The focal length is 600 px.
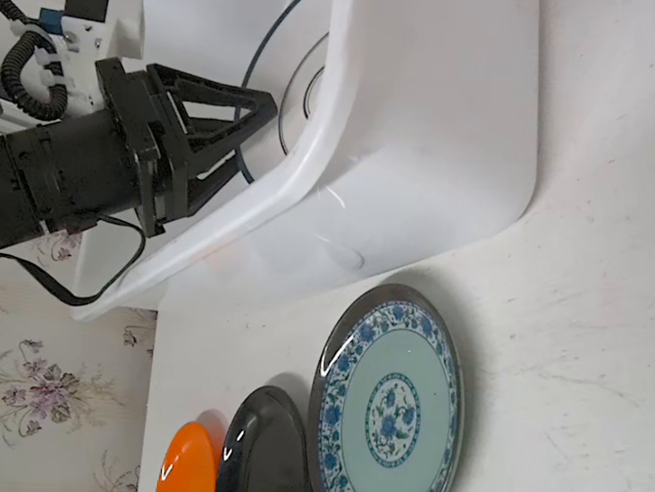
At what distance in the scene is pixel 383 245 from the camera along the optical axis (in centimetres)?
35.1

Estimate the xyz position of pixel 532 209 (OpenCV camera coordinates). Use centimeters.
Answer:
(11.2, -1.8, 31.8)

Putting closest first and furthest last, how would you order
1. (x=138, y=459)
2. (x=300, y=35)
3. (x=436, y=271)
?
(x=436, y=271), (x=300, y=35), (x=138, y=459)

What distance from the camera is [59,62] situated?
394 millimetres

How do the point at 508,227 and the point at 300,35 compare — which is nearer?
the point at 508,227

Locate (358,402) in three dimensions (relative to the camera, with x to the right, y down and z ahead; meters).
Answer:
(0.023, 0.099, 0.400)

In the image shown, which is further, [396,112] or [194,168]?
[194,168]

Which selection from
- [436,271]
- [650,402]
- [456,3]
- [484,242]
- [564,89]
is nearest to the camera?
[650,402]

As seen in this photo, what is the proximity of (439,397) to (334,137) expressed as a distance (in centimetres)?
17.1

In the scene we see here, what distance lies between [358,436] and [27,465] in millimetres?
544

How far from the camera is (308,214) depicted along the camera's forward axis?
0.980ft

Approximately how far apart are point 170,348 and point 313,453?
15.24 inches

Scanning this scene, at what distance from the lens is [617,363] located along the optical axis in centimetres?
25.3

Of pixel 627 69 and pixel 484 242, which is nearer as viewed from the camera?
pixel 627 69

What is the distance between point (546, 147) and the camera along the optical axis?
12.58 inches

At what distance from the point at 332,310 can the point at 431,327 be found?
125mm

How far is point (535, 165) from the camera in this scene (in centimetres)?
32.2

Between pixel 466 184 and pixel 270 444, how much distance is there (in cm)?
28.1

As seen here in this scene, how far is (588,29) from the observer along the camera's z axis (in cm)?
31.5

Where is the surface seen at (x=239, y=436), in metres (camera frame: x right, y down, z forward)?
(-0.072, 0.152, 0.508)

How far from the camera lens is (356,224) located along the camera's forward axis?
12.45 inches

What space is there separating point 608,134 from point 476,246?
0.092 m

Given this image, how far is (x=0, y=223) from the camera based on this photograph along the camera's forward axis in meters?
0.362
